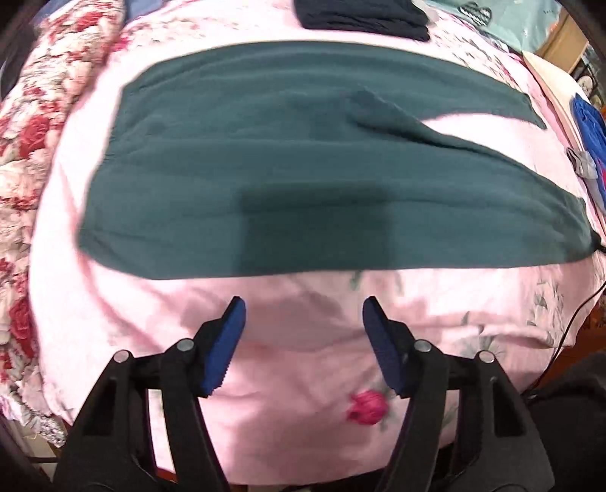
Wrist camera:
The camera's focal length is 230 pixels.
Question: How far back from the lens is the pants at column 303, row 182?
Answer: Maybe 5.8 in.

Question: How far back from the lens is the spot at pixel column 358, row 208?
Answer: Maybe 5.8 in.

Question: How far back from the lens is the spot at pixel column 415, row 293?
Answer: Maybe 5.3 in.

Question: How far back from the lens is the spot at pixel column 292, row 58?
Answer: Maybe 7.4 in.

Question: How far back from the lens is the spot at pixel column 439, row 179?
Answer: Maybe 6.1 in.

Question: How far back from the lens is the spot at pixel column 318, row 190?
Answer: Maybe 5.8 in.

